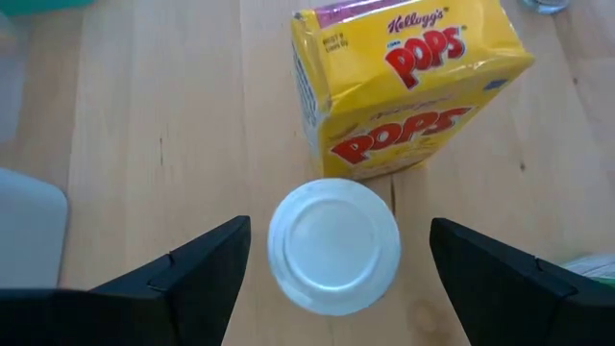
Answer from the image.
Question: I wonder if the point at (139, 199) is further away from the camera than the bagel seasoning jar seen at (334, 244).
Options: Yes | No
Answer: Yes

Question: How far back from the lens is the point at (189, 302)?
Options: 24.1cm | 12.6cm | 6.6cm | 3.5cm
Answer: 6.6cm

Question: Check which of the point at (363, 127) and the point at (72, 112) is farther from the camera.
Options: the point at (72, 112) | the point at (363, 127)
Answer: the point at (72, 112)

